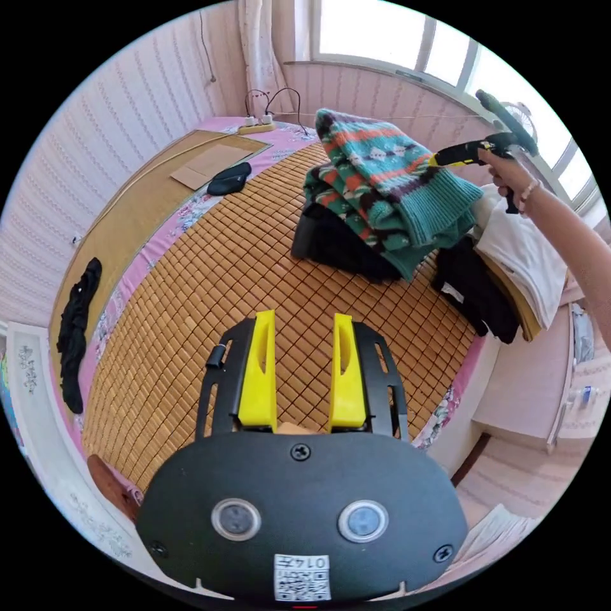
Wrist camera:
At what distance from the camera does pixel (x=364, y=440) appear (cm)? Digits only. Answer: 4.7
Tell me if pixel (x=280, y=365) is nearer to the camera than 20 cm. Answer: nope
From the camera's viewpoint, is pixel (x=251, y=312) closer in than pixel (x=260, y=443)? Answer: nope
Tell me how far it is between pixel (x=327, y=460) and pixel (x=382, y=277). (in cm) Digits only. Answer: 41.7
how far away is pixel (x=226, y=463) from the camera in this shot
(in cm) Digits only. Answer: 3.9
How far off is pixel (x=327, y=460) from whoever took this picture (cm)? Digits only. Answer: 4.2
